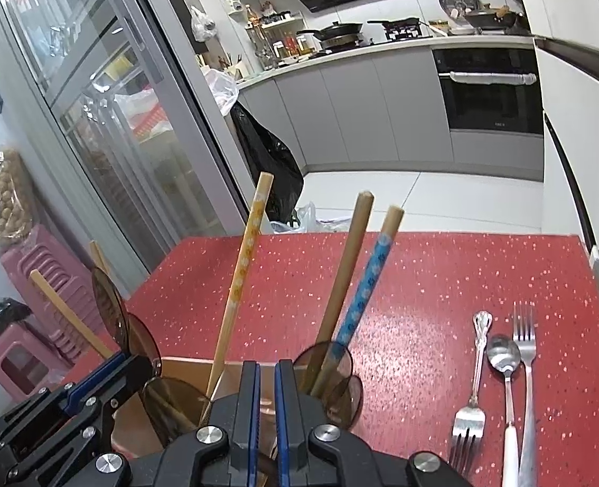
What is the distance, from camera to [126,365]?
0.522 ft

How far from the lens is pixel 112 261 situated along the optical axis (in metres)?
1.098

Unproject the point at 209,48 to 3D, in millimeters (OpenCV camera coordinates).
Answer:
(-605, -1467, 2023)

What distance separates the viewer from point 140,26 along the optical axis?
407mm

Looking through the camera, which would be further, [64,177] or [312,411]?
[64,177]

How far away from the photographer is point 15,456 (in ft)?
0.311

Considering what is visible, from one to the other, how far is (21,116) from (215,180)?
2.927ft

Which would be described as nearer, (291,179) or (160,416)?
(160,416)

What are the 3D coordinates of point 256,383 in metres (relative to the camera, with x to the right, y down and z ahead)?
(-0.014, 0.047, 0.102)

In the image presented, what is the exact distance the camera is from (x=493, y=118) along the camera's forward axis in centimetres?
137.7

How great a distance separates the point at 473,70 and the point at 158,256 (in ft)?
5.506

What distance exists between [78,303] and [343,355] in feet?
4.946

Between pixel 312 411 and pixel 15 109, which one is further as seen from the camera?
pixel 15 109

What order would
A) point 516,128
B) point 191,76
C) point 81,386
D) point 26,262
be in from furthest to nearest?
point 516,128
point 26,262
point 191,76
point 81,386

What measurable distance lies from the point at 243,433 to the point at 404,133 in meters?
1.918

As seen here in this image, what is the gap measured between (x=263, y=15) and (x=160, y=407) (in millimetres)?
2609

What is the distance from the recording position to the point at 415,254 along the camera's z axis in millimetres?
423

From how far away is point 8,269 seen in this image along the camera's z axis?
3.255 ft

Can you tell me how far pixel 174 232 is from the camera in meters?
0.829

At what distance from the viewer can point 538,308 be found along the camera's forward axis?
0.281 m

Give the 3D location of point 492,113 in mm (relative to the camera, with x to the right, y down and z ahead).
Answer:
(995, -698, 1366)

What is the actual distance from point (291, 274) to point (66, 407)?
358 millimetres

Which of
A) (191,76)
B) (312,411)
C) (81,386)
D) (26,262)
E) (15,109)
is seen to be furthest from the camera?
(26,262)
